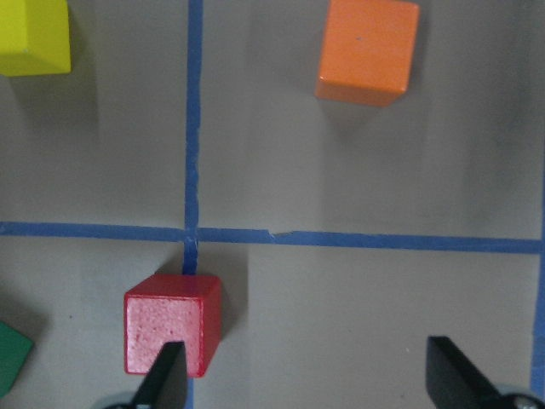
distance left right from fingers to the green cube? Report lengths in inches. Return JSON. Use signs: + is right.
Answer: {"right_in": -7.6}
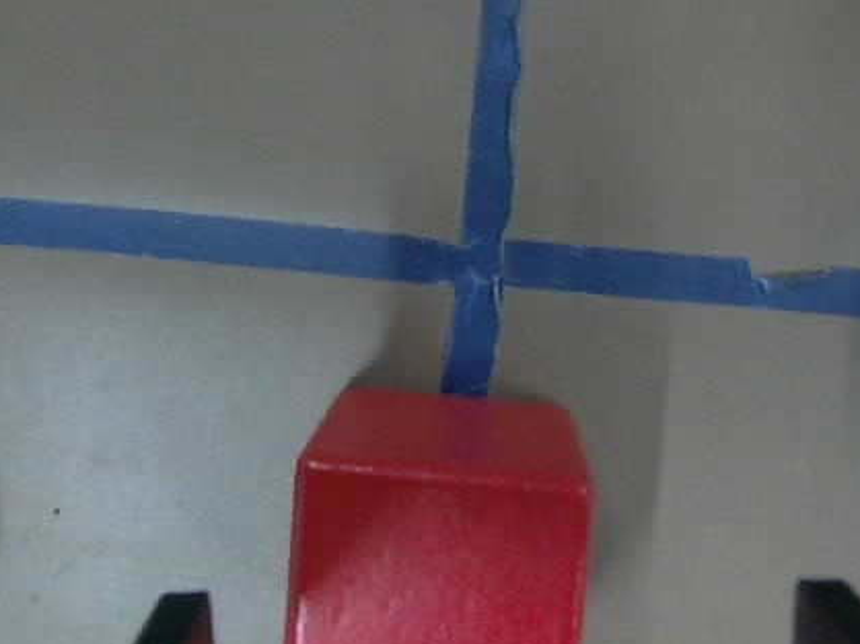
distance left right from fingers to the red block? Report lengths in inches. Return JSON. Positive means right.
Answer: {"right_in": -0.4}
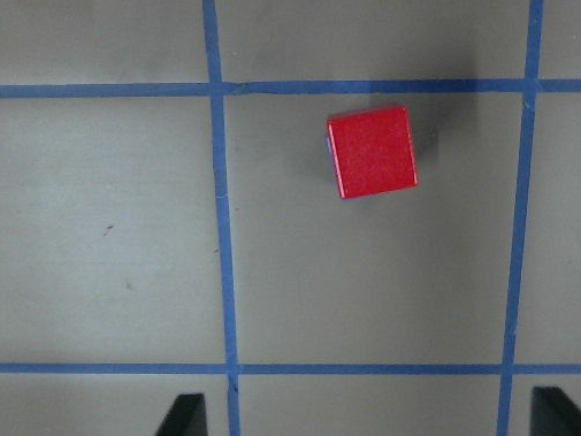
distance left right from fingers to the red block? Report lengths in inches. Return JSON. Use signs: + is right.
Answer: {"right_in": 0.7}
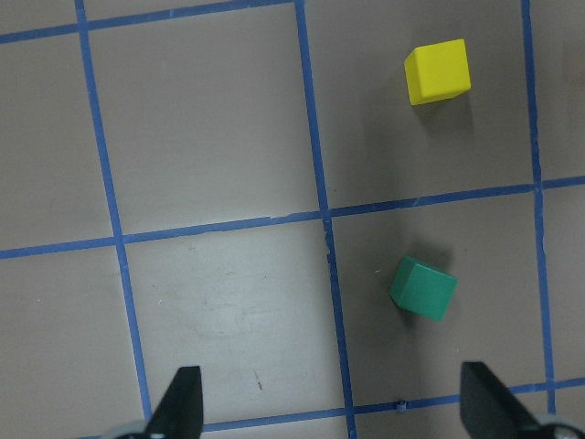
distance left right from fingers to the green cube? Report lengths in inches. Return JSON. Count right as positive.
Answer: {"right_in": 4.8}
